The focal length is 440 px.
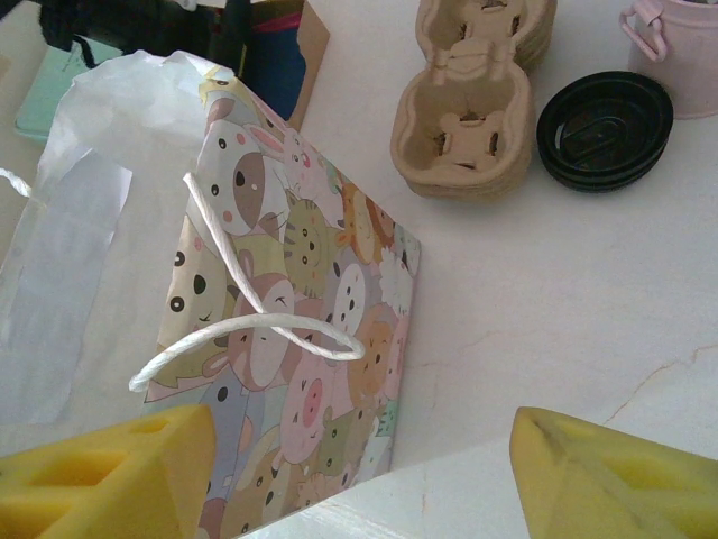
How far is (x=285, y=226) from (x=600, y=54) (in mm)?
344

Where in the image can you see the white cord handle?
(258, 321)

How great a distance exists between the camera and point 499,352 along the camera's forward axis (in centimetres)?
35.9

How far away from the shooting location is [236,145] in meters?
0.189

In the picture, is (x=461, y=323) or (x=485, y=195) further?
(x=461, y=323)

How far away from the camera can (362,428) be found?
1.017ft

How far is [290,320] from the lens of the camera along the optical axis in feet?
0.436

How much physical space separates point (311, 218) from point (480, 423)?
22.6 cm

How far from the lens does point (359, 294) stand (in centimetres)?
28.5

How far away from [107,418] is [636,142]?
409 millimetres

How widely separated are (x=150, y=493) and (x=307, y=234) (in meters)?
0.173

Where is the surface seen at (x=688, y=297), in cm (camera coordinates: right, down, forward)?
(23.7, 2.0, 31.2)

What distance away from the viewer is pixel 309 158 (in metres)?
0.243

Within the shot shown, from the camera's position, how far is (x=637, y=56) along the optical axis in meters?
0.327

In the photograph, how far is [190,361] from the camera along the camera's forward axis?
16.4 centimetres

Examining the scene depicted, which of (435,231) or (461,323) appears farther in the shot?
(435,231)

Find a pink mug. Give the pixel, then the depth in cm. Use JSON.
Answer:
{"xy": [684, 45], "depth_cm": 28.2}

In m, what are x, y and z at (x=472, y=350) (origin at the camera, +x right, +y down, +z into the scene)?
(0.097, 0.068, 0.369)

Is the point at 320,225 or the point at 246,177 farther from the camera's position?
the point at 320,225
